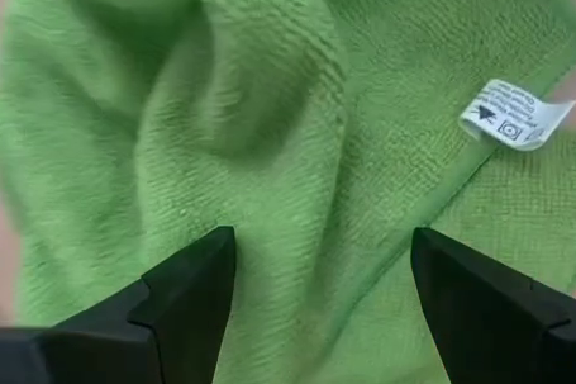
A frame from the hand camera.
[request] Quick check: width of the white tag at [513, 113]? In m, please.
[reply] The width across the white tag at [513, 113] works out to 0.024 m.
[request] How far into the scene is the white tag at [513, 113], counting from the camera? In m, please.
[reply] The camera is separated from the white tag at [513, 113] by 0.119 m.
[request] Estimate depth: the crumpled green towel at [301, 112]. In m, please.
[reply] The range from the camera to the crumpled green towel at [301, 112] is 0.104 m.
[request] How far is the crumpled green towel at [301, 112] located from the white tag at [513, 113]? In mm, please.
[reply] The distance separating the crumpled green towel at [301, 112] and the white tag at [513, 113] is roughly 64 mm.
